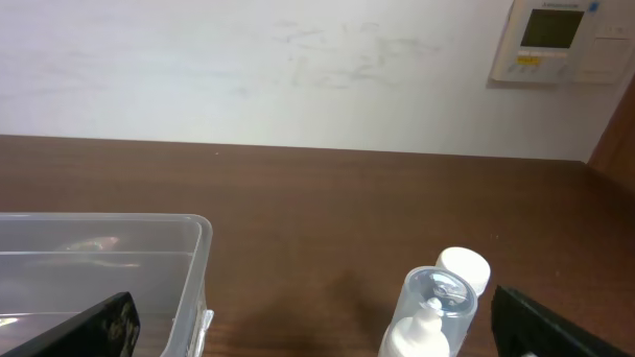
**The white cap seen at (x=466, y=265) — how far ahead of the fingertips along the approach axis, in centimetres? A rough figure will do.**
9

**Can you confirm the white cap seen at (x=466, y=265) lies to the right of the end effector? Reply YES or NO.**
YES.

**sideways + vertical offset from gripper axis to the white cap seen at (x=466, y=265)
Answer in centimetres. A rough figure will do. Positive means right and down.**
[10, 6]

